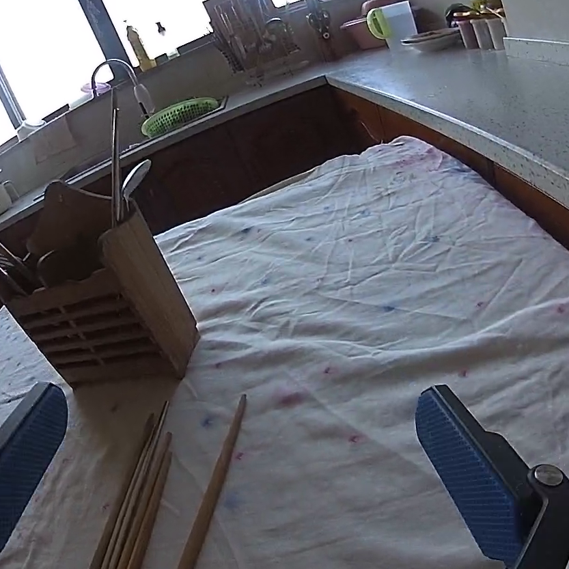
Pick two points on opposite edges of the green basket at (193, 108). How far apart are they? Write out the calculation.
Actual size ≈ 27.6 cm
Opposite edges: (142, 131), (212, 98)
Apparent size = √((212 − 142)² + (131 − 98)²) = 77 px
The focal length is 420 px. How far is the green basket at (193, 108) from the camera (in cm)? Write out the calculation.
Distance = focal length × actual size / apparent size = 420 × 27.6 / 77 = 150.5 cm
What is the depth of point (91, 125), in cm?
177.8
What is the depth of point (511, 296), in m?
0.263
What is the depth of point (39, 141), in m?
1.818
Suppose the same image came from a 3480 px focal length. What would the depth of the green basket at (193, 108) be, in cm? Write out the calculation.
Distance = focal length × actual size / apparent size = 3480 × 27.6 / 77 = 1247.4 cm
